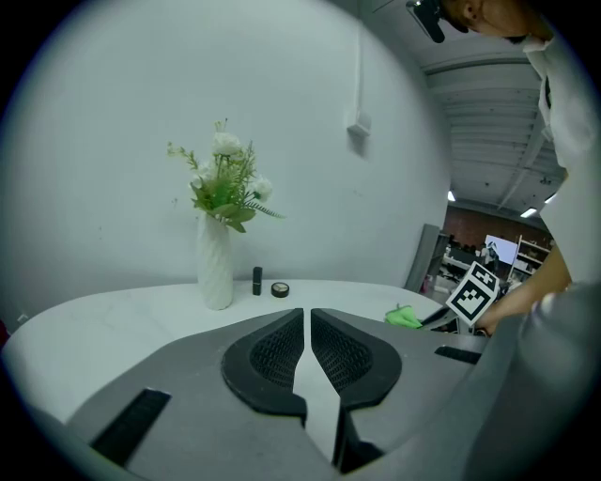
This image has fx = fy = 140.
Need depth of point (x=279, y=141) from the camera.
Answer: It's 34.7 centimetres away.
When you look at this picture and think about how far things are from the camera, which would you say is nearer, point (x=186, y=236) or point (x=341, y=359)?
Answer: Point (x=341, y=359) is in front.
How far away from the viewer does point (x=353, y=117) sit?
Answer: It's about 39.5 centimetres away.
Report the depth value at point (x=391, y=244).
Answer: 77.3 centimetres, roughly.
Point (x=394, y=237) further away than point (x=207, y=193)? Write 1 for yes and 0 for no.
Answer: 1
How far does point (x=207, y=193) sit from point (x=341, y=359)?
Answer: Around 27.2 centimetres.
What's the length of the vector from point (x=279, y=141) to point (x=186, y=236)?
Answer: Straight line: 35.7 centimetres.
